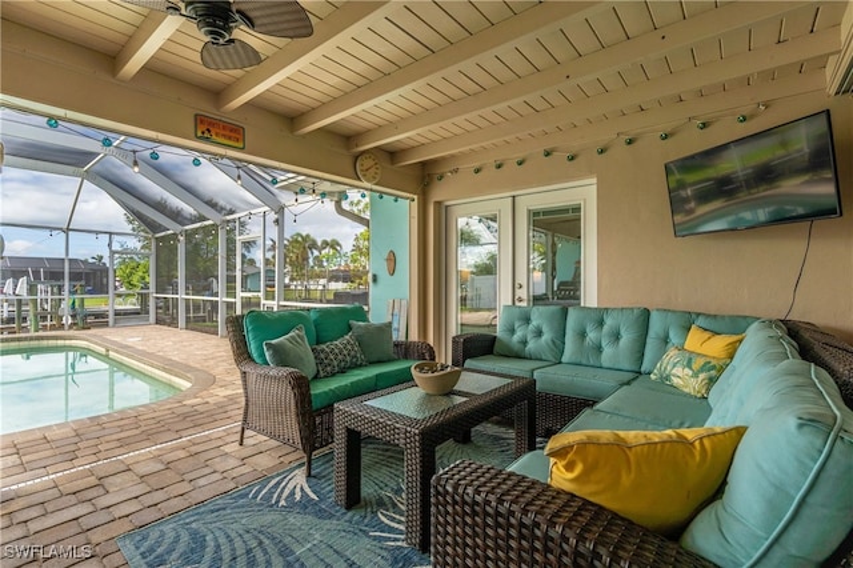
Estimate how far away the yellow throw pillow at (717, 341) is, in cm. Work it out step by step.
Edges: (685, 337), (737, 348)
True span ≈ 34.2 cm
Span in the image = √((737 − 685)² + (348 − 337)²) = 53 px
Focal length ≈ 410 px
Distance = focal length × true span / span in the image = 410 × 34.2 / 53 = 264.6 cm
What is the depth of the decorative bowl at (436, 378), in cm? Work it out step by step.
Edges: (410, 370), (461, 376)
True span ≈ 28.7 cm
Span in the image = √((461 − 410)² + (376 − 370)²) = 51 px
Distance = focal length × true span / span in the image = 410 × 28.7 / 51 = 230.7 cm
